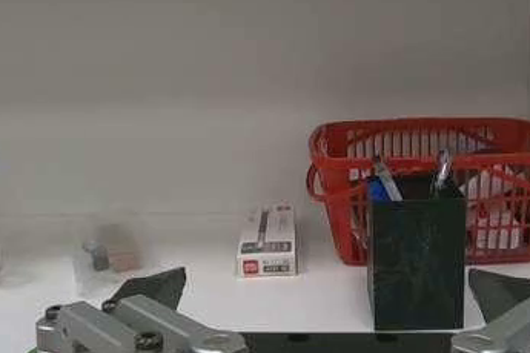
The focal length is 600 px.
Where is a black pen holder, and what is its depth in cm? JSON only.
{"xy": [415, 252], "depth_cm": 46.5}
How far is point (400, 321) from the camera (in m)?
0.48
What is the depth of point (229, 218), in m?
0.75
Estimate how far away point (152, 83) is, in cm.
73.5
